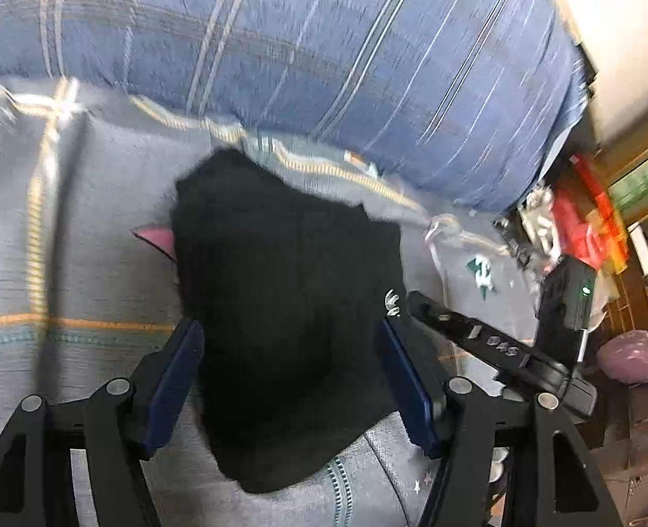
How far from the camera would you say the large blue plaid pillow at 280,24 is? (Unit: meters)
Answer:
0.232
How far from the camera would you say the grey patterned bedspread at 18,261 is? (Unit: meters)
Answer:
0.120
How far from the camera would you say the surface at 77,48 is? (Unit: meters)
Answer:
0.165
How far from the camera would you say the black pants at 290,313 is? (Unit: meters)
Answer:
0.179
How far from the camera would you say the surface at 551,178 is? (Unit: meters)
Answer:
0.631
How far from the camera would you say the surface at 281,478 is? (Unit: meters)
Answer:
0.159
